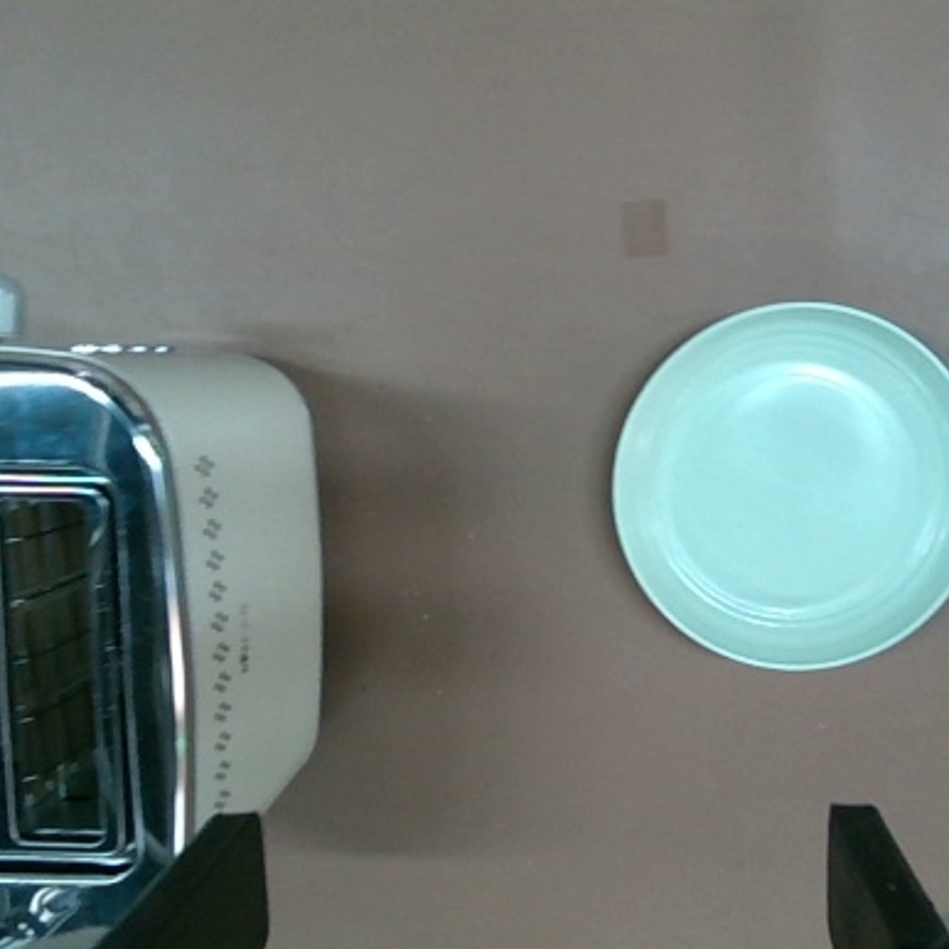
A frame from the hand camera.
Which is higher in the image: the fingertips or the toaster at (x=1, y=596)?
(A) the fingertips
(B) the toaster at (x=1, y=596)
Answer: B
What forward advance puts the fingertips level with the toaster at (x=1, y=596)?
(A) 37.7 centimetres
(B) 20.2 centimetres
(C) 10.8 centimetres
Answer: B
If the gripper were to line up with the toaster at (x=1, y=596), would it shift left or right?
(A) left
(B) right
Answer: A
